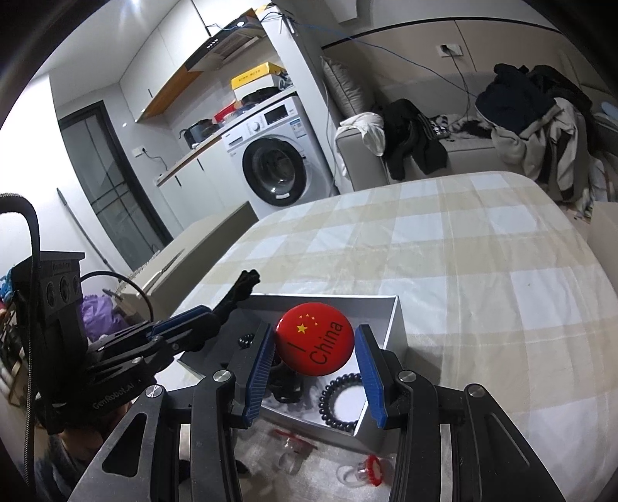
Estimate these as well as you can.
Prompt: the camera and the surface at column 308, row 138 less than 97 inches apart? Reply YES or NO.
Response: YES.

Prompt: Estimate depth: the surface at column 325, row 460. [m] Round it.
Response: 0.13 meters.

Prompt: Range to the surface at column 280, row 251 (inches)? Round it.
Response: 17 inches.

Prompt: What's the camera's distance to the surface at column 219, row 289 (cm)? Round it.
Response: 41 centimeters.

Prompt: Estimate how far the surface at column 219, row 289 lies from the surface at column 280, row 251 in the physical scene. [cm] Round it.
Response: 13 centimeters.

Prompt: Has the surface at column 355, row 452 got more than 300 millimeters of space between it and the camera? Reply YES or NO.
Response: NO.

